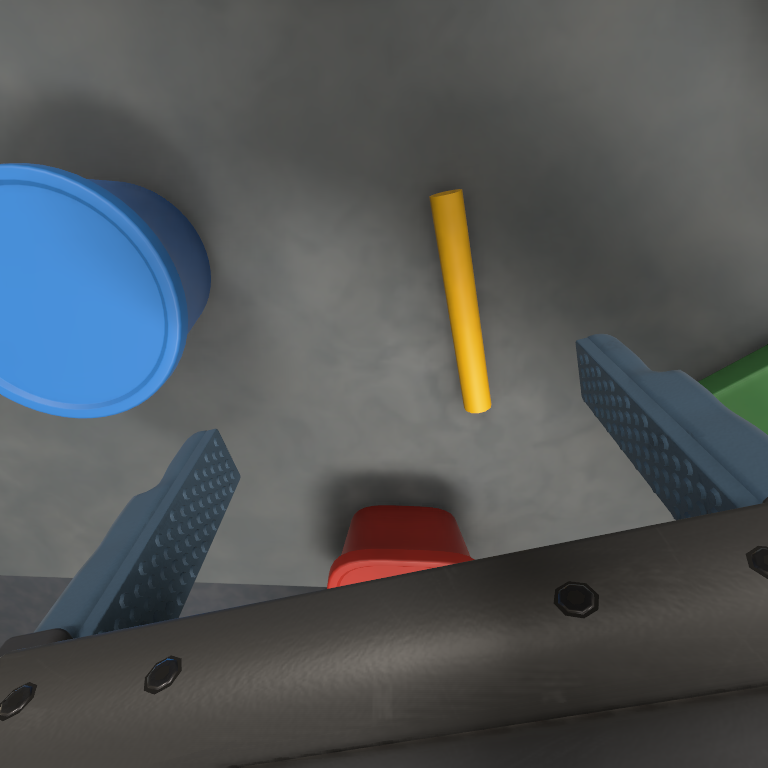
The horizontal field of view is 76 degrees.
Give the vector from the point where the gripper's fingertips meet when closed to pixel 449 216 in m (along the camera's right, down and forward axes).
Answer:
(0.028, -0.089, 0.083)

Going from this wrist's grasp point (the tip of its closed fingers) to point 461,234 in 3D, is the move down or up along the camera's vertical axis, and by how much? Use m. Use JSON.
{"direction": "up", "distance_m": 0.082}

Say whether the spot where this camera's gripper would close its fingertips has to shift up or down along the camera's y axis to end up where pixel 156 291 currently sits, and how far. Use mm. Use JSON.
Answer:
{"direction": "up", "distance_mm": 46}

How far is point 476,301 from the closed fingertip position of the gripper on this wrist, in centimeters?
12.6

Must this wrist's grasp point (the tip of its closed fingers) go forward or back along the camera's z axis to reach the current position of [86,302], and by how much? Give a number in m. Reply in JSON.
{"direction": "forward", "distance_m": 0.045}

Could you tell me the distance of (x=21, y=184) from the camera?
178mm

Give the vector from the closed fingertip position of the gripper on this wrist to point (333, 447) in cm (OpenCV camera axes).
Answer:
(-3.6, 3.1, 15.9)

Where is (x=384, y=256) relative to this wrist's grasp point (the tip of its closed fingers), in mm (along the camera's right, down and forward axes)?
(-4, -76, 107)

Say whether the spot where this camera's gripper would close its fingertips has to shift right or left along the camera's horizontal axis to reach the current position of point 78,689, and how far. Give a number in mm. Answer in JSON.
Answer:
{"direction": "left", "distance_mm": 42}

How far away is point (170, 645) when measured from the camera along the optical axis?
0.211ft

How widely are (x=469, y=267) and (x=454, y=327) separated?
33 millimetres

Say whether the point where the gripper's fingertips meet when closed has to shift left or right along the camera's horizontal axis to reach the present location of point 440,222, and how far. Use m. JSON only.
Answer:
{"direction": "right", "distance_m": 0.024}

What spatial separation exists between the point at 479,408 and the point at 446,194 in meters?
0.117

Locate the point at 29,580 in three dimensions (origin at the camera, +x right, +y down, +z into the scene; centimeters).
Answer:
(-111.3, 61.7, 154.3)

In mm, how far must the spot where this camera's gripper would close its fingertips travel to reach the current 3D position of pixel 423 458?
169

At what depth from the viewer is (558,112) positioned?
230mm

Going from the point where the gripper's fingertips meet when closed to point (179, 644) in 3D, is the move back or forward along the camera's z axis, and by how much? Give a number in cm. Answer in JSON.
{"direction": "back", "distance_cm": 8.8}

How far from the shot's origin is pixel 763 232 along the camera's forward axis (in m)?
0.253

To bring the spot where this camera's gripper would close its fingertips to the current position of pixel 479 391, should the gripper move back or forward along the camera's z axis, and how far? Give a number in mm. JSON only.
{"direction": "forward", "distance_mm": 124}

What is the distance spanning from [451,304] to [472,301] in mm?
11
